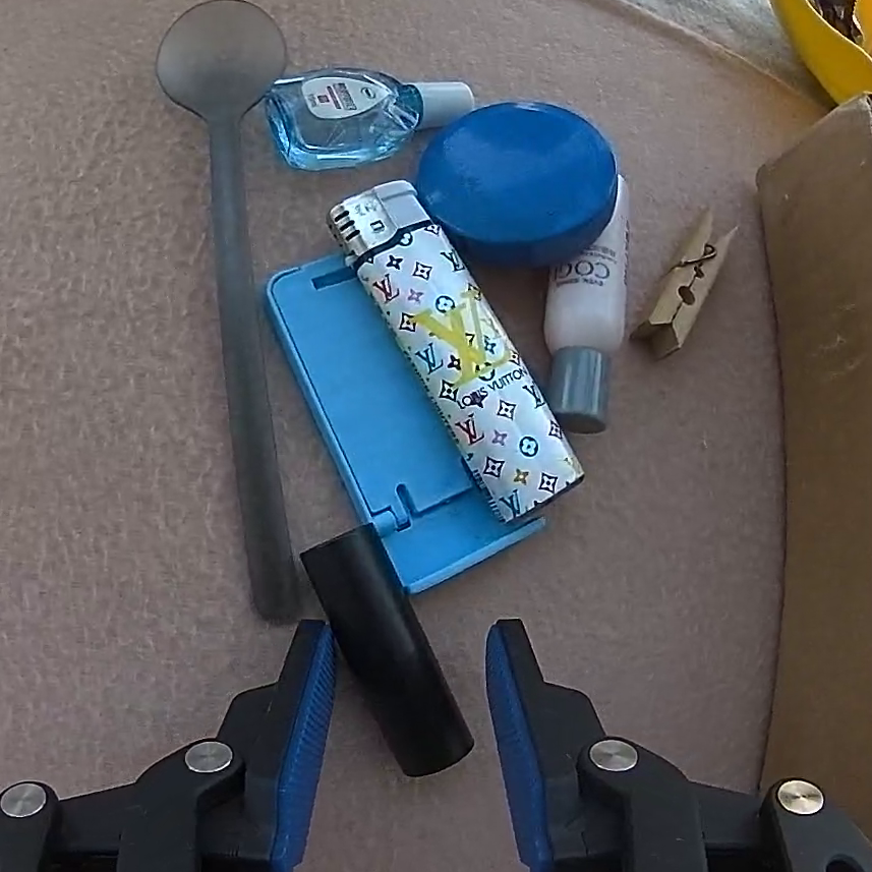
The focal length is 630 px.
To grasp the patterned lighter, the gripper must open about 22 mm.
